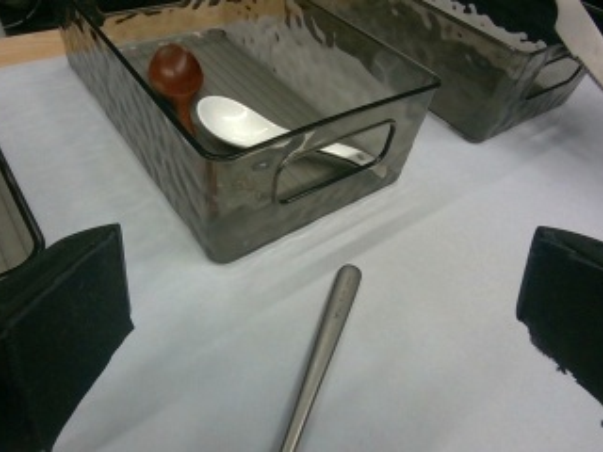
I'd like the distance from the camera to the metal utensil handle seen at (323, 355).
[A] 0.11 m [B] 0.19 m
[B] 0.19 m
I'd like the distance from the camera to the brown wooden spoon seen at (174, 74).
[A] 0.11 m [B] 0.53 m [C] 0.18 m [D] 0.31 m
[D] 0.31 m
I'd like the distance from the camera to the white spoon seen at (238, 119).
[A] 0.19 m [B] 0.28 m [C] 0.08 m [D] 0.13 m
[B] 0.28 m
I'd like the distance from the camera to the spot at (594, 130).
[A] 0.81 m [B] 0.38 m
[B] 0.38 m
